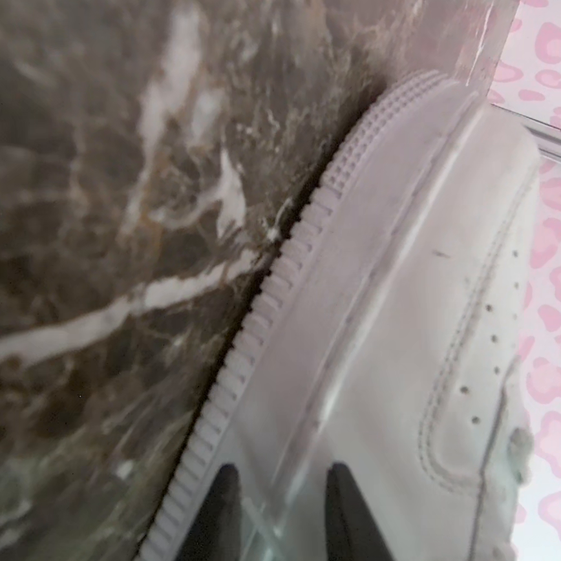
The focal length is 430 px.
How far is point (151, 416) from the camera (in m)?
0.091
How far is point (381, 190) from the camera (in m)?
0.102
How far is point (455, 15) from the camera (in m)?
0.186
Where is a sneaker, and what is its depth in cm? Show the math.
Pixel: (368, 374)
Edges: (238, 333), (524, 470)
Apparent size = sqrt((524 - 238)^2 + (470 - 333)^2) = 317 px
True size: about 7.7 cm
Depth = focal length * true size / apparent size = 430 * 7.7 / 317 = 10.4 cm
